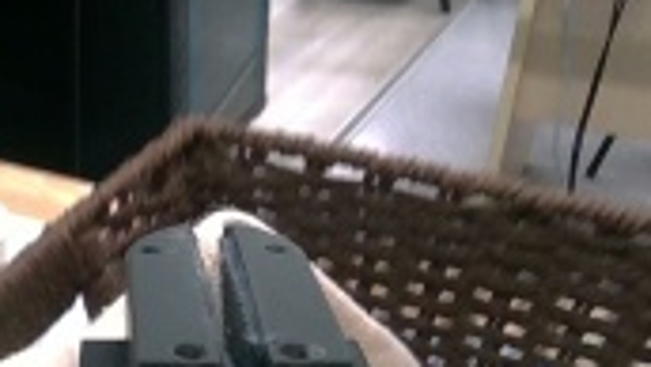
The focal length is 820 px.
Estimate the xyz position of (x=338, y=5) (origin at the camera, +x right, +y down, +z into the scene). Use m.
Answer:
(0.032, -0.658, 3.217)

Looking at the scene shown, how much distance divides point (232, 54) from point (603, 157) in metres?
0.888

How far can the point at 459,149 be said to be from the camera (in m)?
2.115

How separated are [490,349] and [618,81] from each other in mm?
1224

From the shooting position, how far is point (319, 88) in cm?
243.1

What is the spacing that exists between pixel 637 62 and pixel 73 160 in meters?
0.970

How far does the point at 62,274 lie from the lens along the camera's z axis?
254 millimetres

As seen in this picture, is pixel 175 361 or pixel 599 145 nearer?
pixel 175 361

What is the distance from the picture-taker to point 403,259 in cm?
32.7

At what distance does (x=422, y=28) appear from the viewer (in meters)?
3.002

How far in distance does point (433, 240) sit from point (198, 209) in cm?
9.5

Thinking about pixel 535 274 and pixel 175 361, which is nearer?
pixel 175 361

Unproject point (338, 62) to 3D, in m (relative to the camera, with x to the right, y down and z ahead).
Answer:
(0.027, -0.368, 2.638)

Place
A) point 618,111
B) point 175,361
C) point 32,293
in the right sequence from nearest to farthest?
point 175,361 → point 32,293 → point 618,111

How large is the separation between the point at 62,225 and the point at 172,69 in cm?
130.1

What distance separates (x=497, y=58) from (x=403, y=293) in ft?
8.221

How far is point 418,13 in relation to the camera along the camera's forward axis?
3.192m

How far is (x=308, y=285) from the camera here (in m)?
0.095

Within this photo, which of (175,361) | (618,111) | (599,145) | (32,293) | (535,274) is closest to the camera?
(175,361)

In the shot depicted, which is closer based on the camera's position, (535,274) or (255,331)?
(255,331)

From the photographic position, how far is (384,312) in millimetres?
345

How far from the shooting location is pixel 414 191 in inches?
12.35

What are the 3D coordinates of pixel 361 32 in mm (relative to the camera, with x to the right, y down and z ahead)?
(105, -509, 2941)
